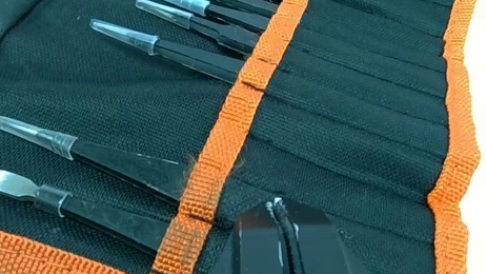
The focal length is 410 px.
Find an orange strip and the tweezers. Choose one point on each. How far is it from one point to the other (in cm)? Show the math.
Orange strip: pixel (184, 240), depth ~ 10.3 cm
Tweezers: pixel (221, 66), depth ~ 14.5 cm
Gap in the image plane ~ 5.6 cm
Depth gap = 14.5 - 10.3 = 4.2 cm
Straight-line distance = sqrt(gap in the image plane**2 + depth gap**2) = sqrt(5.6**2 + 4.2**2) = 7.0 cm
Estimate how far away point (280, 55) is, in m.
0.151
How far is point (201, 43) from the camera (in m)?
0.156
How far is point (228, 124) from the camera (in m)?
0.127
